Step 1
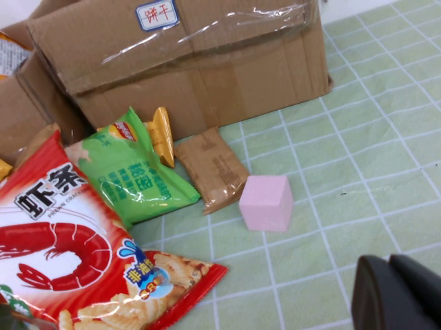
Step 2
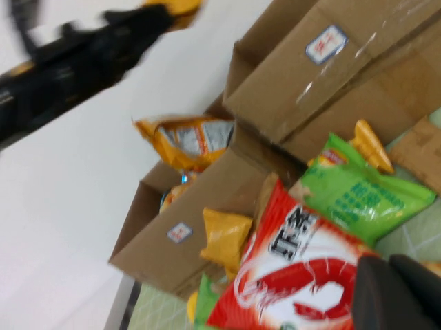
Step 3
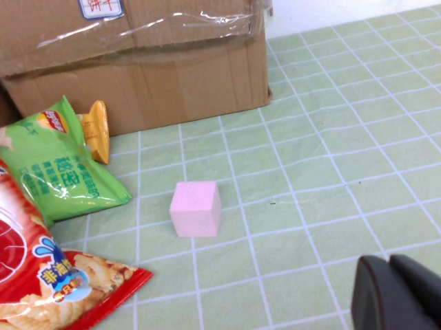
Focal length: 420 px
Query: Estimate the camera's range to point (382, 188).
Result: ~38.5 cm.
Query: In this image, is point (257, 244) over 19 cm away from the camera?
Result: Yes.
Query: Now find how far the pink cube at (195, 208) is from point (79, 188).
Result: ~12.3 cm.
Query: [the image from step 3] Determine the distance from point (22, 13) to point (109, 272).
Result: ~25.6 cm.
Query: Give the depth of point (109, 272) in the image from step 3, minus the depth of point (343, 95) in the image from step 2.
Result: -13.9 cm.
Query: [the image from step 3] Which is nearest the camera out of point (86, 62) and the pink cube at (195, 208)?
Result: The pink cube at (195, 208).
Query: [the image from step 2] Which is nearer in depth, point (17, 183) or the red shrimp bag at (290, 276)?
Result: The red shrimp bag at (290, 276).
